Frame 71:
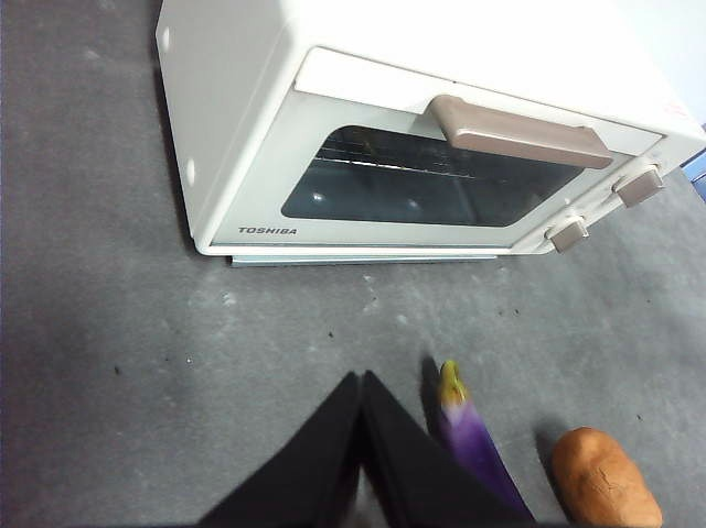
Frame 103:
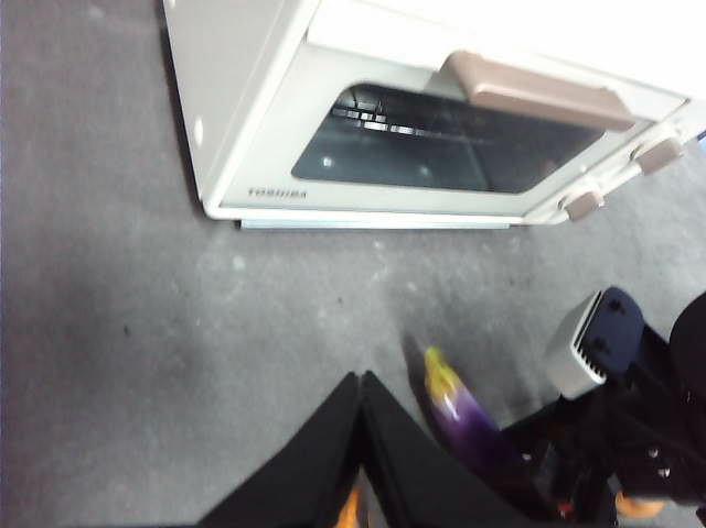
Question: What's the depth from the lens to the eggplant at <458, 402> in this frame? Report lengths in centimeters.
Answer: 33.2

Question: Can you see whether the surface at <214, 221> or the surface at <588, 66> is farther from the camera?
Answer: surface at <214, 221>

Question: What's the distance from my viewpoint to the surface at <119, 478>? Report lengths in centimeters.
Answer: 25.8

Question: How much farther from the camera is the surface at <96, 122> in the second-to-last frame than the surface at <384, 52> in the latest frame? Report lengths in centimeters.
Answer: 14.8

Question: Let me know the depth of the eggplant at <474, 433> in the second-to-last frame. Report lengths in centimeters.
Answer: 37.4

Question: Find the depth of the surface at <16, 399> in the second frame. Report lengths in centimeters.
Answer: 25.3

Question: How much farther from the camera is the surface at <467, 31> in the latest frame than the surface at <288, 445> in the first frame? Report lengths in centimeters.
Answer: 13.6

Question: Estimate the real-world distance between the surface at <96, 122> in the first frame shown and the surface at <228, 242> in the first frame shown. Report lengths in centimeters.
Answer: 15.0

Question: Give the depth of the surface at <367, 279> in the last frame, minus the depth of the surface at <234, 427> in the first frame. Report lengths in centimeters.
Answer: 8.8

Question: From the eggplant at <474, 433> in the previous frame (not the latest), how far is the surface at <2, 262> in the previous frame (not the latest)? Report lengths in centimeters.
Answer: 33.1

